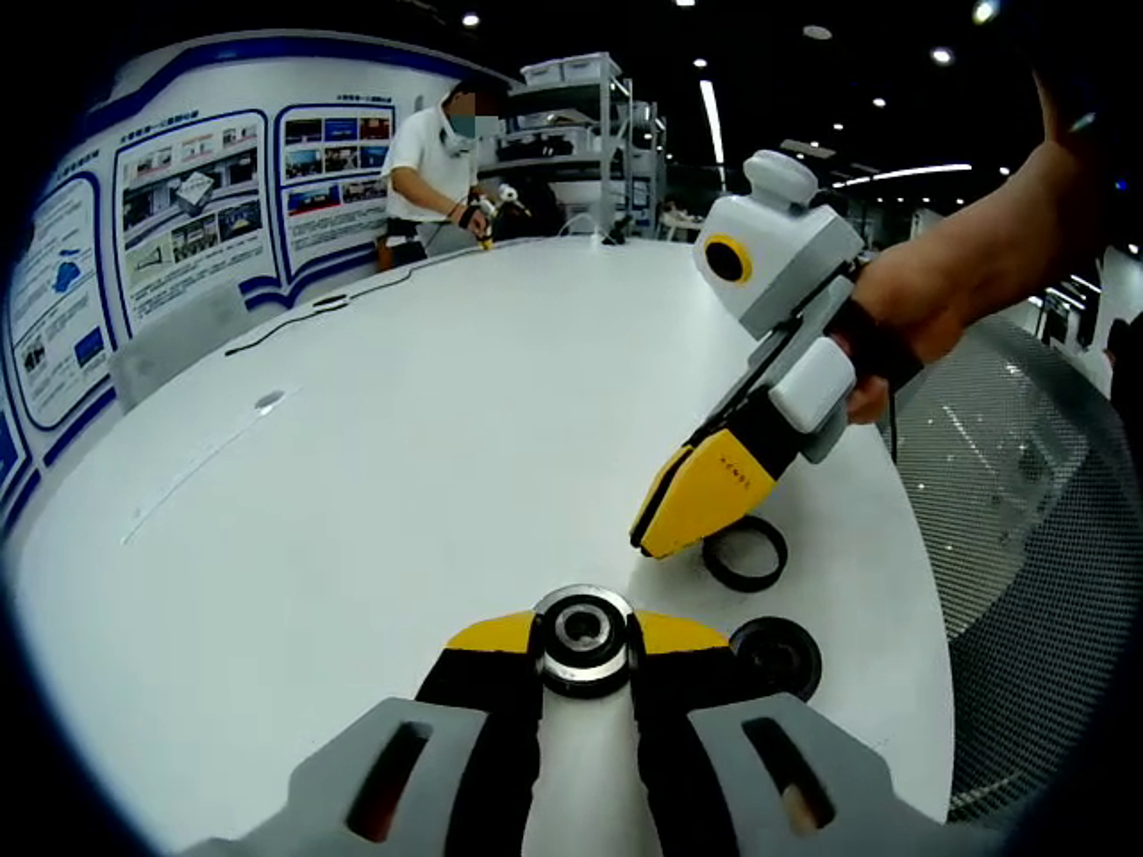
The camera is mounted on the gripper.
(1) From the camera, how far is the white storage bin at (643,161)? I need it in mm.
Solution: 2645 millimeters
